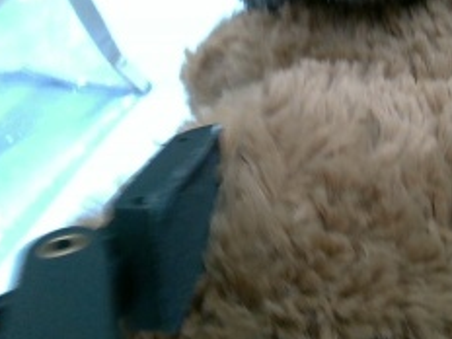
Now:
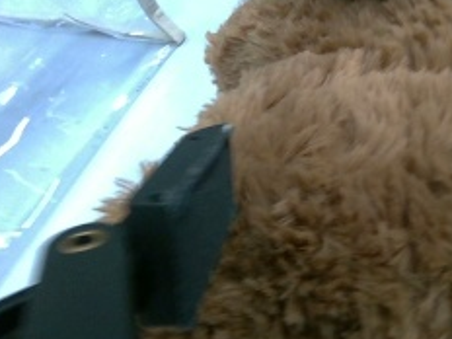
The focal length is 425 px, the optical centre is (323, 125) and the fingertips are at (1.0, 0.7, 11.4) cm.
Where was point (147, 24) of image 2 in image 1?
[109, 73]
